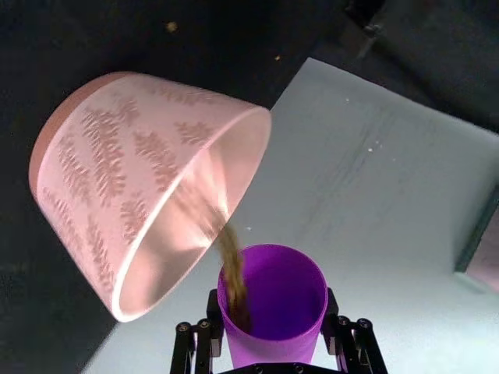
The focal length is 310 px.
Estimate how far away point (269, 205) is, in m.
0.73
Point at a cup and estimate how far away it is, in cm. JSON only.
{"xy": [272, 300], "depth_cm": 16.9}
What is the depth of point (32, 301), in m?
0.22
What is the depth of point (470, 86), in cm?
66.8
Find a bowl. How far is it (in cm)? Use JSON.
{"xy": [149, 180], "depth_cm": 11.3}
